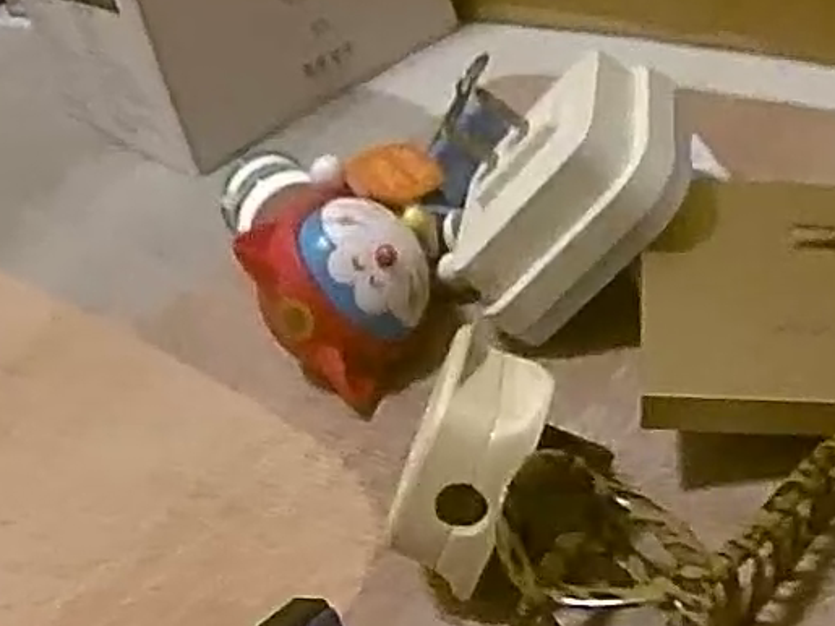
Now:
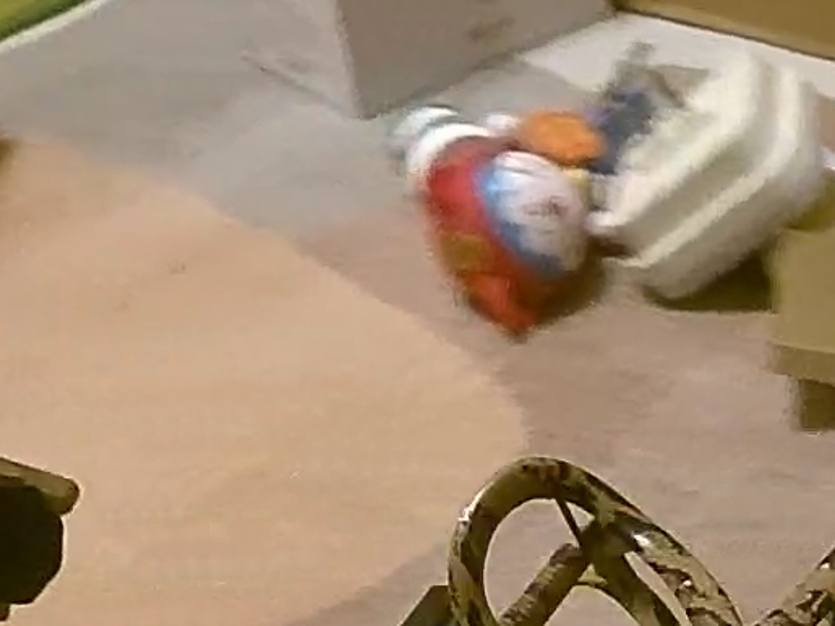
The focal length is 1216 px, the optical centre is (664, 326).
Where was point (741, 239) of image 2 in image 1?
[601, 267]
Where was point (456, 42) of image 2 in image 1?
[293, 79]
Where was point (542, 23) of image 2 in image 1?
[384, 45]
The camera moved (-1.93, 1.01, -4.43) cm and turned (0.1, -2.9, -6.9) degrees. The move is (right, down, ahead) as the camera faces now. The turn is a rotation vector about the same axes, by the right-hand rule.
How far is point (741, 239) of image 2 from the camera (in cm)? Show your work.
Match in image 1: (601, 267)
Lens distortion: small
Corrected for the turn = (601, 267) rotated by (-0.1, 2.9, 6.9) degrees = (670, 266)
Disparity in x = 670 - 741 = -71 px
Pixels from centre = 670 - 664 = 6 px
Depth = (focal length * move right - pixels from centre * move ahead) / disparity = (1216 * (-1.93) - 6 * (-4.43)) / (-71) = (-2346.88 - (-26.58)) / (-71) = -2320.3 / (-71) = 32.7 cm
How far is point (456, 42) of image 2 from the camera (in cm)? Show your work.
Match in image 1: (293, 79)
Lens distortion: too large to triangulate
Depth ≈ 48.2 cm
